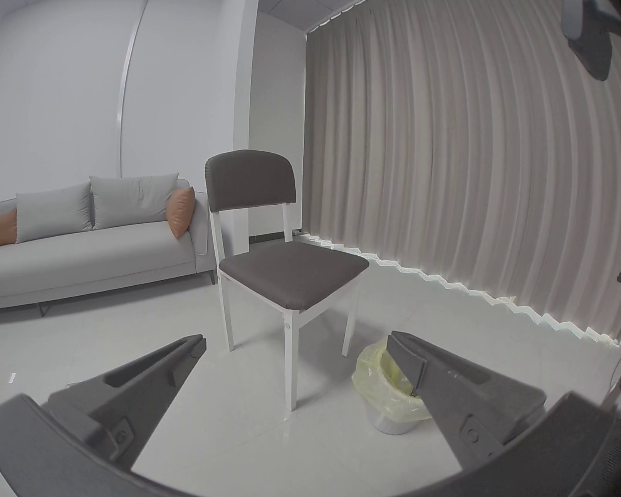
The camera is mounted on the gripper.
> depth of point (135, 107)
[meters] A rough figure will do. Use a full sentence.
The z-distance from the camera to point (135, 107) is 1.07 m.
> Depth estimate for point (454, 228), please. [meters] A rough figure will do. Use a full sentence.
Point (454, 228) is at a depth of 1.37 m.
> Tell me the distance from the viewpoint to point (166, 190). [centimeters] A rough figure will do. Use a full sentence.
Point (166, 190) is at a depth of 128 cm.
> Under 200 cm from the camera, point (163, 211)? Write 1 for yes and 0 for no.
1
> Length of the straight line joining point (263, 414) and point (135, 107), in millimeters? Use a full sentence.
The 3D distance between point (263, 414) and point (135, 107) comes to 2247 mm.
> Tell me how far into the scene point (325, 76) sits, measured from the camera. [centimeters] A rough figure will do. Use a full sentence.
Measured from the camera, point (325, 76) is 190 cm away.
